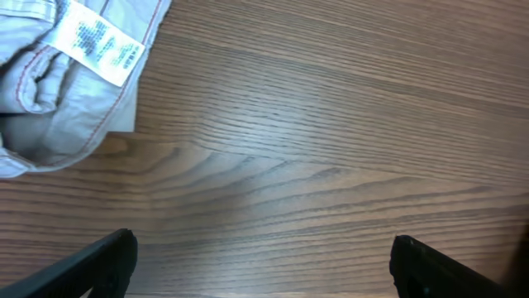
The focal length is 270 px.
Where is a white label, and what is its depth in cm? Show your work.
Position in the image: (97, 40)
Opposite edges: (81, 64), (108, 20)
Apparent span = √((108 - 81)² + (64 - 20)²) = 52 px
Actual span ≈ 3.7 cm
Depth = focal length × actual span / apparent span = 270 × 3.7 / 52 = 19.2 cm
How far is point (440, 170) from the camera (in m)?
0.282
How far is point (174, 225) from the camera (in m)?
0.220
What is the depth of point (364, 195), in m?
0.261
